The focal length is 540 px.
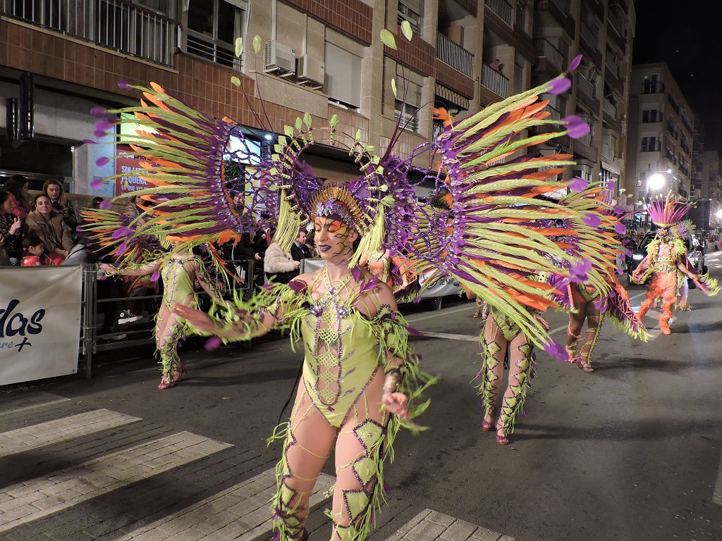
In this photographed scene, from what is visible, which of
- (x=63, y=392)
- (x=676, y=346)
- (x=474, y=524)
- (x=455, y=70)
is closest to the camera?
(x=474, y=524)

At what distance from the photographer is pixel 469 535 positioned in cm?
313

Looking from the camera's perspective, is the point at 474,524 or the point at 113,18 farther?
the point at 113,18

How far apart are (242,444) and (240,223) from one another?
88.6 inches

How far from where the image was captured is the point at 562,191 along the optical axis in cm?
382

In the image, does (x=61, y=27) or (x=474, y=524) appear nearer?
(x=474, y=524)

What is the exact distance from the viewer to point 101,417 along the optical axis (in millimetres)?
5039

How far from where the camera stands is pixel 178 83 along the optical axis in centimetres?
1180

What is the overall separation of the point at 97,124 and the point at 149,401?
353 centimetres

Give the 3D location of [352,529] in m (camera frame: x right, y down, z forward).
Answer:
(-0.04, 1.18, 2.46)

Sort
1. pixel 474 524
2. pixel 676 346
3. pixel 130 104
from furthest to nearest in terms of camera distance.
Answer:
pixel 130 104 > pixel 676 346 > pixel 474 524

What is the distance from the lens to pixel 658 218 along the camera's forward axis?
947 centimetres

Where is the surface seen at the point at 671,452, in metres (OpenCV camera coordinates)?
(2.61, 1.53, 4.56)

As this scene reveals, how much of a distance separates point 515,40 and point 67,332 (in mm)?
26208

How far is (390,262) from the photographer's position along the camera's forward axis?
3.47 m

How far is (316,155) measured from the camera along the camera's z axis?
645 inches

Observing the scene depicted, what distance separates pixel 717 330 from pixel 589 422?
24.3ft

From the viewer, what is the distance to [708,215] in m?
26.1

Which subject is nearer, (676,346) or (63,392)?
(63,392)

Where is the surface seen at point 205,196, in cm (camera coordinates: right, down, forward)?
(-83, -40, 291)

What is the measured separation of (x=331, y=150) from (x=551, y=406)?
1212 centimetres

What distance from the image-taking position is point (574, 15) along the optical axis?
32.8 meters

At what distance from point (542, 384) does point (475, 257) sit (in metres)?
4.79
